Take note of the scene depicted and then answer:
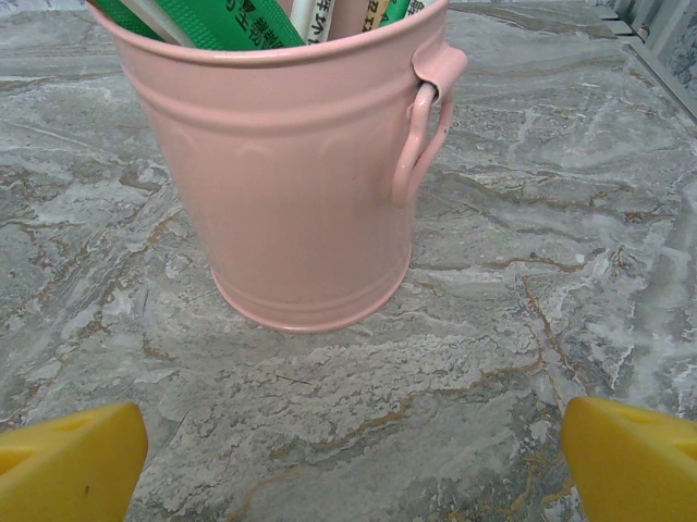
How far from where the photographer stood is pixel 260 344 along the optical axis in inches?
6.68

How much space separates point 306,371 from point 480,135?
0.573 ft

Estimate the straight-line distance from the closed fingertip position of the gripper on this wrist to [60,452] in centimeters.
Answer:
5.4

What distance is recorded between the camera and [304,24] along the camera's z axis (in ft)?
0.443

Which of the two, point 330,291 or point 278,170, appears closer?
point 278,170

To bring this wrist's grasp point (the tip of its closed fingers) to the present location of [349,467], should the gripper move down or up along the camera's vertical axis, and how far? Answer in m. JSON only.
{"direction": "down", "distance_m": 0.034}

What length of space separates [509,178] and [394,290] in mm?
100

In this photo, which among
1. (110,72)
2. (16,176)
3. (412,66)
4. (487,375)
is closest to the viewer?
(412,66)

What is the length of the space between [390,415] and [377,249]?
6.0 centimetres

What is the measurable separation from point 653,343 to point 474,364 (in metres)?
0.075

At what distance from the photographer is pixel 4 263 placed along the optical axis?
0.636 feet

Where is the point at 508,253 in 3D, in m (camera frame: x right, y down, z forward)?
(0.074, -0.004, 0.198)

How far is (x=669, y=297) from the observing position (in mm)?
183

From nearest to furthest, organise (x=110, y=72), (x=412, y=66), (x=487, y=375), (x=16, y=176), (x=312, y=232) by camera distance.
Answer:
(x=412, y=66) < (x=312, y=232) < (x=487, y=375) < (x=16, y=176) < (x=110, y=72)

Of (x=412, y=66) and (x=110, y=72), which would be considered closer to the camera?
(x=412, y=66)

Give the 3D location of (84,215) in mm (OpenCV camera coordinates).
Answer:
(-133, -23, 212)

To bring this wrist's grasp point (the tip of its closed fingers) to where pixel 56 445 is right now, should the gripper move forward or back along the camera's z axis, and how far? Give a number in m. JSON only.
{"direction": "back", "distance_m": 0.022}

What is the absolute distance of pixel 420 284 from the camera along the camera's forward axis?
0.613ft

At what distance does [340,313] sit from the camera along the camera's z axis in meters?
0.167

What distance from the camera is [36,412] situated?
153 millimetres

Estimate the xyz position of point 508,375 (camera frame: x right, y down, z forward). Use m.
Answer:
(0.060, 0.044, 0.161)

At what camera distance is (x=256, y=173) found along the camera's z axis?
4.21 inches

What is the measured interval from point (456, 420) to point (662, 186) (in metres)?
0.179

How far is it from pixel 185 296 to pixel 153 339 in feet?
0.074

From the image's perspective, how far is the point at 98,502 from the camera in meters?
0.078

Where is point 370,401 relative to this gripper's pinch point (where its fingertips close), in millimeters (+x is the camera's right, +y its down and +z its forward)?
(7, 16, 62)
